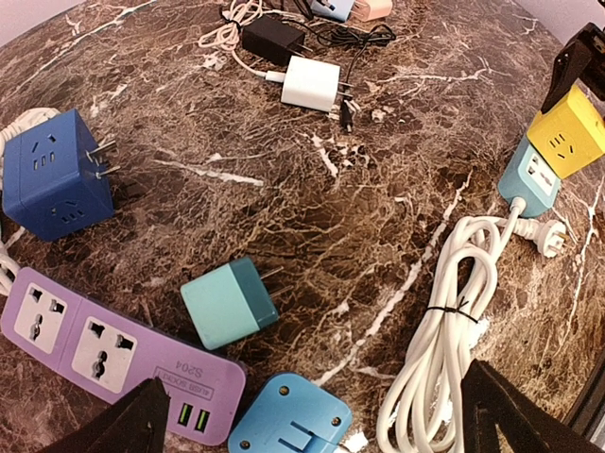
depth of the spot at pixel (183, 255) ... 203 mm
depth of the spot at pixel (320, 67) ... 243 mm
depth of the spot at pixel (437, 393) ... 169 mm
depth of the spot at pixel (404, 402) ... 165 mm
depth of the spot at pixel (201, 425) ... 141 mm
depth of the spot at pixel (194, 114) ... 244 mm
